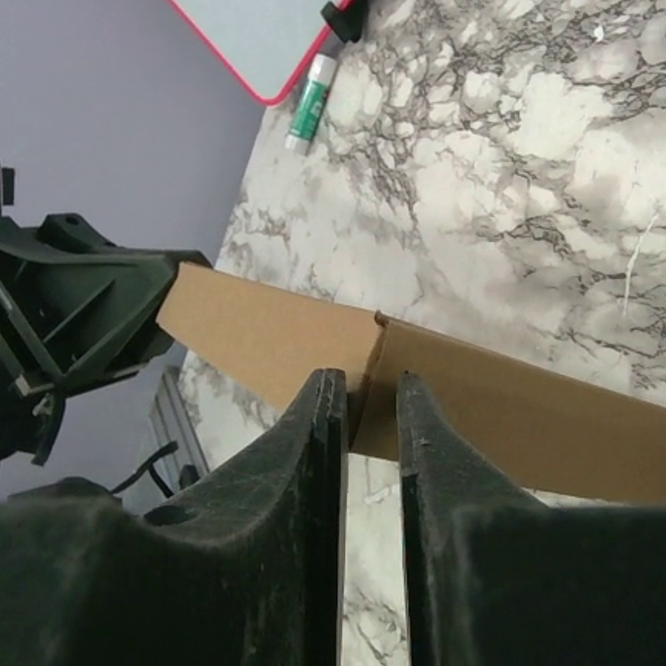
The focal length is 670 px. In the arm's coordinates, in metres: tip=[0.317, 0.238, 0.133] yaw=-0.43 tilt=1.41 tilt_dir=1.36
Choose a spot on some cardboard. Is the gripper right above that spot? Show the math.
Cardboard: at (575, 438)
Where the gripper would land: (511, 411)
Offset right in the image ≈ 0.003 m
Offset up in the image ≈ -0.005 m
Image right, in the arm's axes = (cos(yaw), sin(yaw)) = (cos(-0.43), sin(-0.43)) = (0.909, -0.417)
Image up, in the arm's axes = (-sin(yaw), cos(yaw)) = (0.417, 0.909)
Move = offset right × image right + offset up × image up = 0.003 × (0.909, -0.417) + (-0.005) × (0.417, 0.909) = (0.001, -0.006) m
Target = tip + move = (0.317, 0.238) + (0.001, -0.006) = (0.318, 0.232) m
Length of the move = √(0.001² + (-0.006)²) = 0.006 m
Lined up (within 0.02 m)? 0.006 < 0.02, so yes
